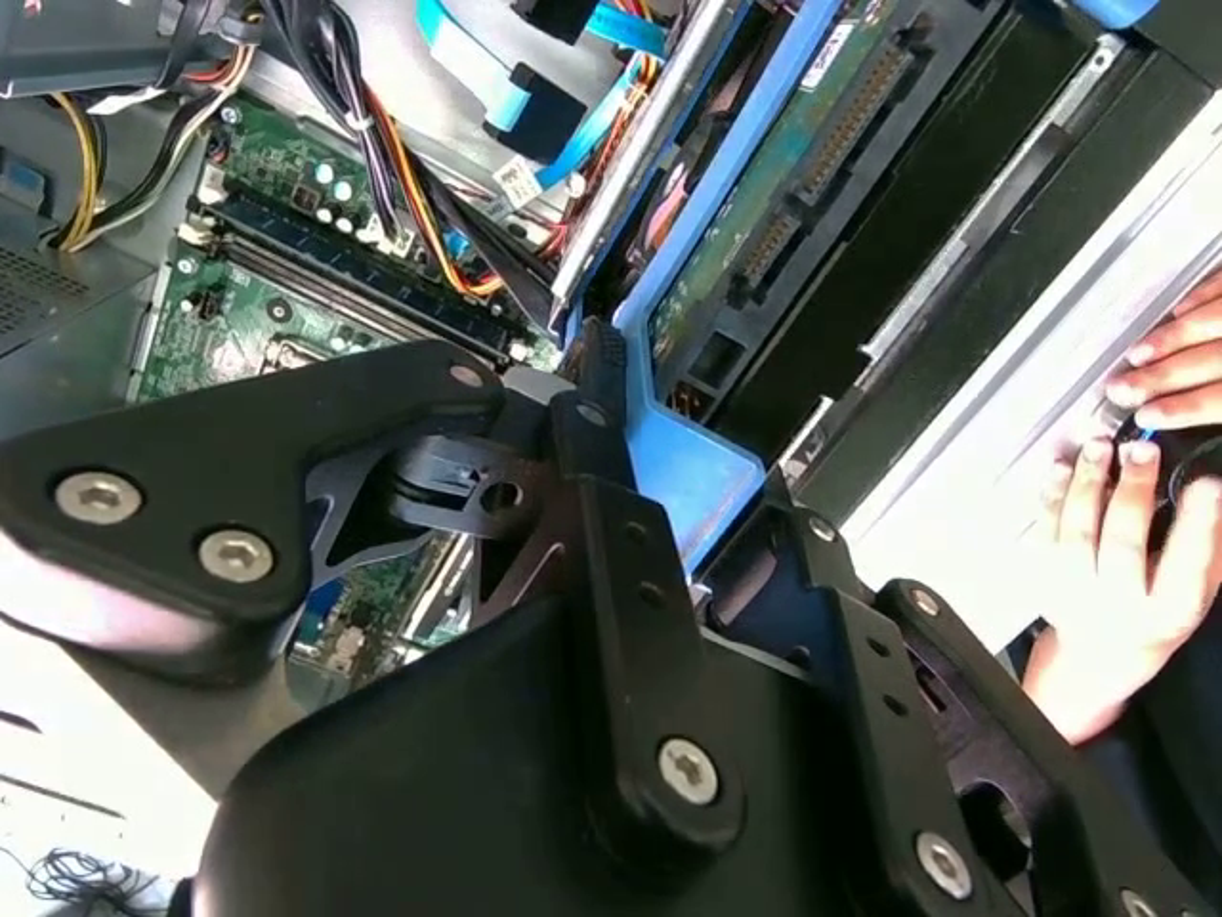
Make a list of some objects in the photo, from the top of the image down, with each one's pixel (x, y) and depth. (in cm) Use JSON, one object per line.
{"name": "black cable bundle", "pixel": [321, 41], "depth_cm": 24.3}
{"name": "black cable bundle", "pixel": [186, 113], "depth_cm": 30.5}
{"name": "blue ribbon cable", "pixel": [600, 121], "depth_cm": 26.6}
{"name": "black cable bundle", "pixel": [96, 125], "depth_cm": 28.8}
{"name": "green circuit board", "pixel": [256, 146], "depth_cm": 31.7}
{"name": "green circuit board", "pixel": [732, 241], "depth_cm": 13.4}
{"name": "black cable bundle", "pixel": [526, 277], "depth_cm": 28.1}
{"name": "black cable bundle", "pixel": [1205, 459], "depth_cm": 35.3}
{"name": "blue ribbon cable", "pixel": [703, 482], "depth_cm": 13.2}

